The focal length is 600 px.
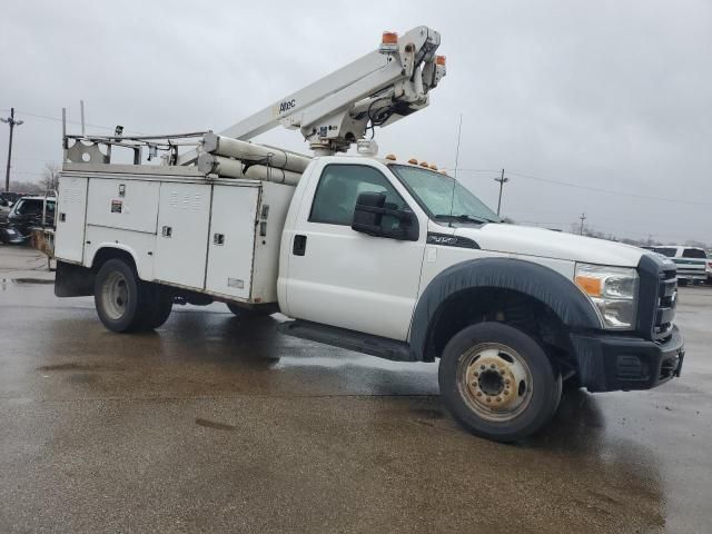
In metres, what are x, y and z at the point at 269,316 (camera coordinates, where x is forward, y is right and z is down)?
(9.46, -1.35, 0.77)

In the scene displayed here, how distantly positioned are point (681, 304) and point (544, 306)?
1528cm

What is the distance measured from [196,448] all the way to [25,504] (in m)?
1.12

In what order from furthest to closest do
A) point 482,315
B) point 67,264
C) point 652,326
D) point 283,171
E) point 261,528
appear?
point 67,264
point 283,171
point 482,315
point 652,326
point 261,528

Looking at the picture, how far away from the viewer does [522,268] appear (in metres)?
4.47

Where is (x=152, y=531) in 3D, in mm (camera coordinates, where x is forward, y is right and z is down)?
(3016, -1012, 1318)

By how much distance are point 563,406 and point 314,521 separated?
11.1 ft

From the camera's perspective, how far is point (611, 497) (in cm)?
377

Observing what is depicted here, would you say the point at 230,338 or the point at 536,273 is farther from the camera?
the point at 230,338

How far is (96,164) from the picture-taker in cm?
777

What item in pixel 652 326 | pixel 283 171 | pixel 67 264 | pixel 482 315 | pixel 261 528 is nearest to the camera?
pixel 261 528

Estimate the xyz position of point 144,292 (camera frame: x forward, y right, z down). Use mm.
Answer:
(7188, -2519, 298)

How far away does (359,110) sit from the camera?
683cm

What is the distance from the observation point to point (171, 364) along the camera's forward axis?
628cm

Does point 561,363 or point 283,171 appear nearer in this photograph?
point 561,363

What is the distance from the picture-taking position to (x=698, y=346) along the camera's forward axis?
32.2ft

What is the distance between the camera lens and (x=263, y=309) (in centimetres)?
645

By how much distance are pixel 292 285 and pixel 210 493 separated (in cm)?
266

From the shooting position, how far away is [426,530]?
320cm

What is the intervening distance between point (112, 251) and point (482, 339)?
195 inches

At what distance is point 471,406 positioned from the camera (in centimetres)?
467

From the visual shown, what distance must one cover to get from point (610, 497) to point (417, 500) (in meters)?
1.25

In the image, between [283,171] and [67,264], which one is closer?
[283,171]
